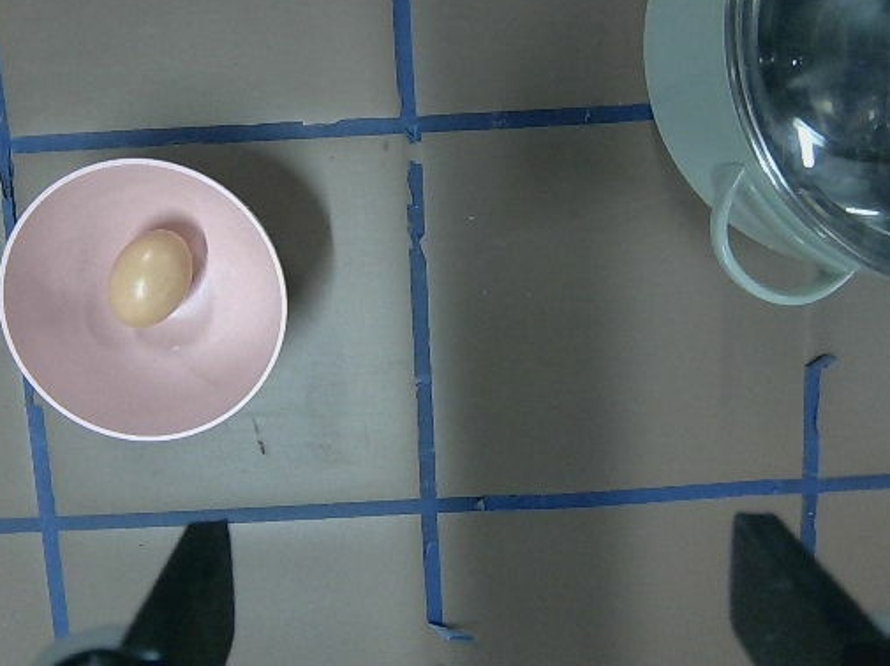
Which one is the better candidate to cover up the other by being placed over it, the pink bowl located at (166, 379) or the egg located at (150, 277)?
The pink bowl
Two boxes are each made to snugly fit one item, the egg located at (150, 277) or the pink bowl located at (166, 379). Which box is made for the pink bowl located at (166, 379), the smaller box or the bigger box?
The bigger box
